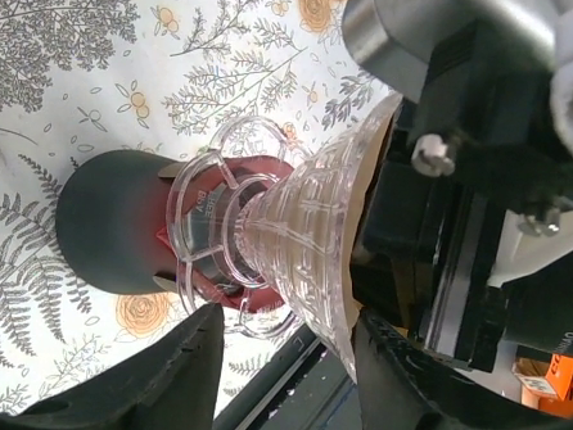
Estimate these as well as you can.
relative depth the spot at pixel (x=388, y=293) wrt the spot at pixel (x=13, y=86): -5.5 inches
